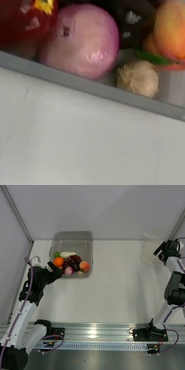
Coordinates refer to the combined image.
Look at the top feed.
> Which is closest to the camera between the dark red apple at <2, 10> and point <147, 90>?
The dark red apple at <2, 10>.
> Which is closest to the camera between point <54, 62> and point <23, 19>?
Point <23, 19>.
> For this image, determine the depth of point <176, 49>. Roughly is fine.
36 centimetres.
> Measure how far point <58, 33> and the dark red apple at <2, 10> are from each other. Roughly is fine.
6 centimetres.
